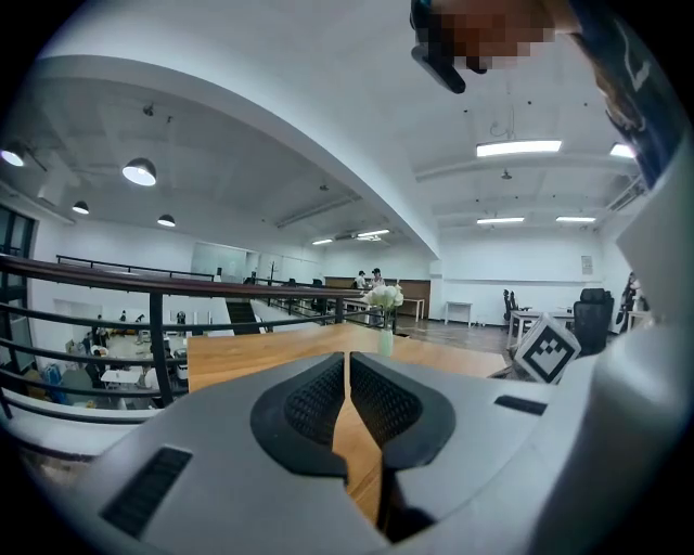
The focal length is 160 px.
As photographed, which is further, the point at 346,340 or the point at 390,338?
the point at 346,340

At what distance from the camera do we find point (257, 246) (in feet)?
19.021

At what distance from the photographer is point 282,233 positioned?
645.7cm

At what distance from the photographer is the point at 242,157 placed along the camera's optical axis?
269.4 centimetres

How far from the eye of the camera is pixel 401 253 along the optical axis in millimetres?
5645

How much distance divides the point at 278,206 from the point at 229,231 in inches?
78.22

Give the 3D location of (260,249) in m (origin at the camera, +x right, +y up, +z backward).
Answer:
(-3.300, 1.001, -5.900)

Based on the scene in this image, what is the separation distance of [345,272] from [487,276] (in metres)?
5.034

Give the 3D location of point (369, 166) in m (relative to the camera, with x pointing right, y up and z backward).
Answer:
(0.262, 1.240, -1.648)

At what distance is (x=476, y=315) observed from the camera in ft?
13.665

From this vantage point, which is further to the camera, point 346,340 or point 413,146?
point 413,146

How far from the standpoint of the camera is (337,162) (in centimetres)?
129.3

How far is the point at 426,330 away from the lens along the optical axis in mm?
3884

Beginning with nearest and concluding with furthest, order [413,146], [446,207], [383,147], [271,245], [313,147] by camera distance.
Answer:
[313,147]
[383,147]
[413,146]
[446,207]
[271,245]

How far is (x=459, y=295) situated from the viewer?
4520 millimetres

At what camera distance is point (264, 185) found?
379.8 cm

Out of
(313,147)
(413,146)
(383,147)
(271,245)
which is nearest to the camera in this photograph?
(313,147)

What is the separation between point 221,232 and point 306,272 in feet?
11.596

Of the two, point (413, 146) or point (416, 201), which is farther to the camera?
point (416, 201)

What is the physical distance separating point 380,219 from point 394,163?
3.214 m

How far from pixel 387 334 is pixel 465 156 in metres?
3.592

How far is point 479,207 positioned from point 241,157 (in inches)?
232.65

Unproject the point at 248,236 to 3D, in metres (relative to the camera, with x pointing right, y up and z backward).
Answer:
(-3.613, 1.447, -5.507)
